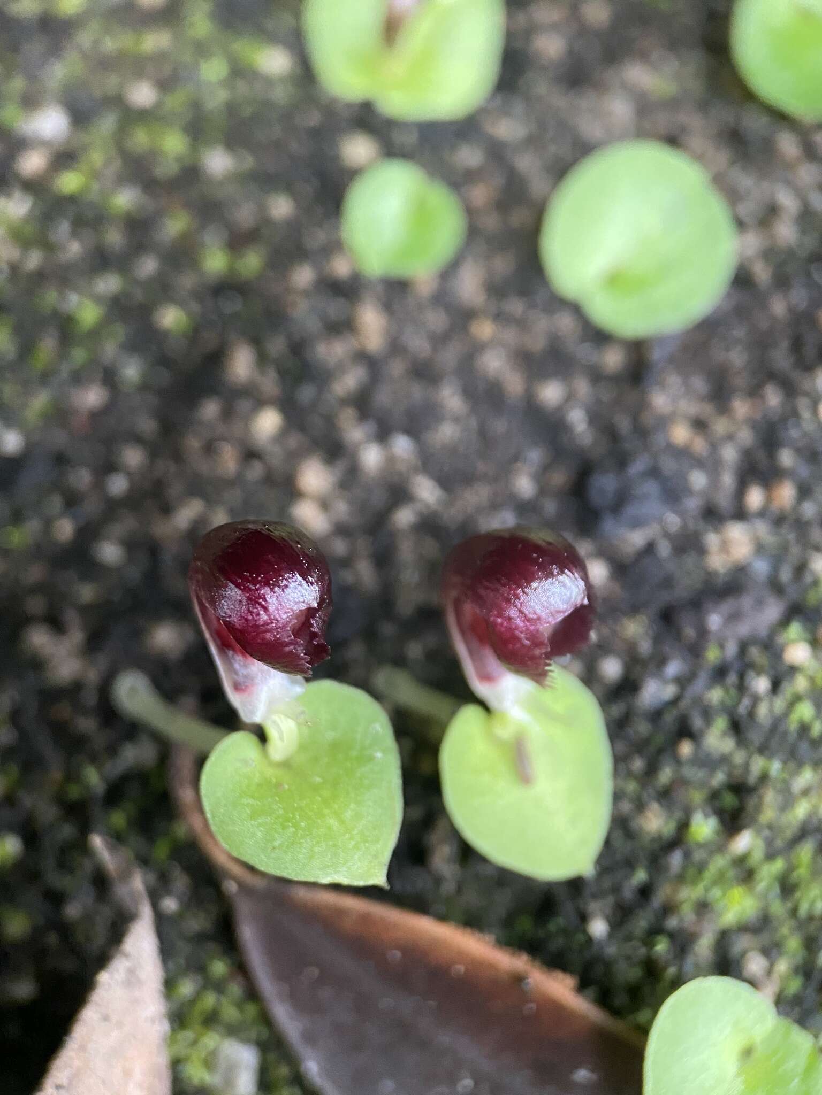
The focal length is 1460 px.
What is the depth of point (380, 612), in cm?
12.4
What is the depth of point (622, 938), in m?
0.111
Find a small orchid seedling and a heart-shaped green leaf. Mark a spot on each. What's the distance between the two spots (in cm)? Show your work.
Small orchid seedling: pixel (301, 722), depth ~ 10.3 cm
Heart-shaped green leaf: pixel (532, 781), depth ~ 10.9 cm
Gap across the image ~ 1.7 cm
Depth gap = 10.9 - 10.3 = 0.6 cm
Distance = sqrt(gap across the image**2 + depth gap**2) = sqrt(1.7**2 + 0.6**2) = 1.8 cm
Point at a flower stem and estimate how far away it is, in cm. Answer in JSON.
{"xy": [160, 713], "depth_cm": 11.4}
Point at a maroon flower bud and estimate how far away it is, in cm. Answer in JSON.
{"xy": [261, 609], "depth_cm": 9.5}
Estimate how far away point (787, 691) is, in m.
0.117
